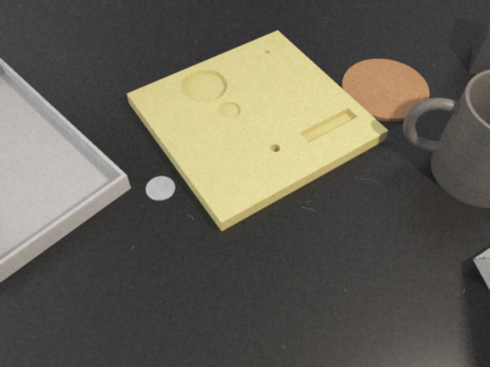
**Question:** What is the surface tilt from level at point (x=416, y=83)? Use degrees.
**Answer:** 0

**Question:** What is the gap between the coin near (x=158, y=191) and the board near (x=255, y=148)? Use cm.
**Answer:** 1.0

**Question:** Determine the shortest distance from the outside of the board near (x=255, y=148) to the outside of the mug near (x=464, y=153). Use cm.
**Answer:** 2.3

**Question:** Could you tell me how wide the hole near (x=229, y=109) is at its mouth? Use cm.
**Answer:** 2.2

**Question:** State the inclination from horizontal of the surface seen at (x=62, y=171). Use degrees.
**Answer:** 0

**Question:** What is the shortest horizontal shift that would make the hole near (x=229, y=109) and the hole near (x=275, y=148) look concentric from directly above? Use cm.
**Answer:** 6.4

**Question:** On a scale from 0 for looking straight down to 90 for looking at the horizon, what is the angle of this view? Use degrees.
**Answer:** 36

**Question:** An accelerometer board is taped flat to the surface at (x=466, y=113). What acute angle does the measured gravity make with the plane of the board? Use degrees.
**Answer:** 1

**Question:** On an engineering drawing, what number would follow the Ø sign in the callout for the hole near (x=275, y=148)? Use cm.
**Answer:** 0.9

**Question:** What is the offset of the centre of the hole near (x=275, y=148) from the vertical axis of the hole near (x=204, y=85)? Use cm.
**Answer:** 10.7

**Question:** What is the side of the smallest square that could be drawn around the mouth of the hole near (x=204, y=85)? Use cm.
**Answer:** 4.7

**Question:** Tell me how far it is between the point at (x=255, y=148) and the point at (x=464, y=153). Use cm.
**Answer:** 17.5

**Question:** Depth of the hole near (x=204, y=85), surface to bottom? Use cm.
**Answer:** 0.6

